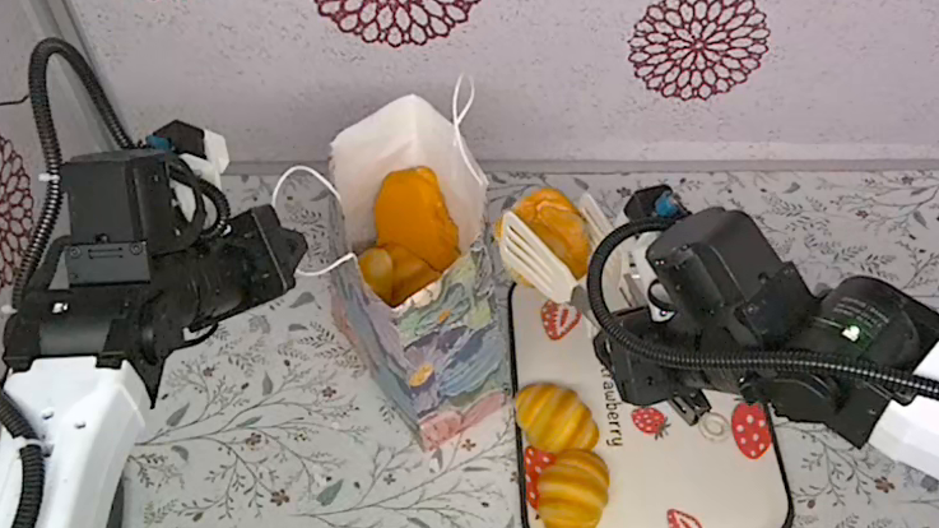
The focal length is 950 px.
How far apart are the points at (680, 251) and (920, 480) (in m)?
0.560
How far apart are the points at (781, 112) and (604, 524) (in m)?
0.597
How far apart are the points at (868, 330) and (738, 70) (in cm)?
73.5
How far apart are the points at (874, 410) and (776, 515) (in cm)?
46.7
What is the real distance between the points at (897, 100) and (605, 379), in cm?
54.2
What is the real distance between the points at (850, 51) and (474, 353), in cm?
61.6
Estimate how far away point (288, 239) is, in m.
0.771
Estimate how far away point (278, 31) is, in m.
1.123
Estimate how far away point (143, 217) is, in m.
0.599
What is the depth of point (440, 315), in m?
0.821
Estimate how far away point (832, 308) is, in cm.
52.6
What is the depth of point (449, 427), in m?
0.958
